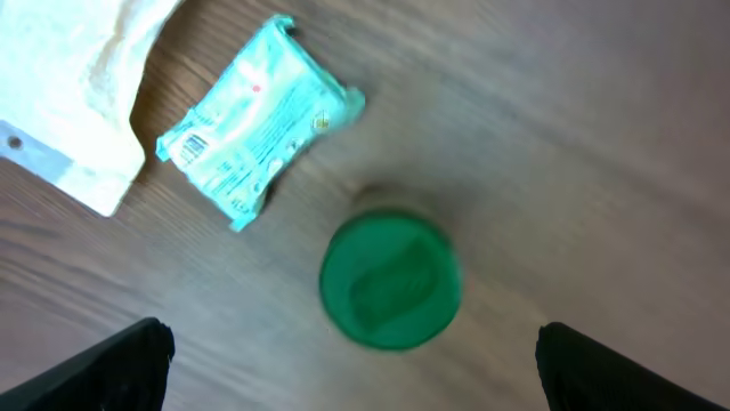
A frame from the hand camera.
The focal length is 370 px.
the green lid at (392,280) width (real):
6.3cm
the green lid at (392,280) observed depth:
16.3cm
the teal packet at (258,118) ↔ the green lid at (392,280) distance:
12.5cm
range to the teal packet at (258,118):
21.7cm
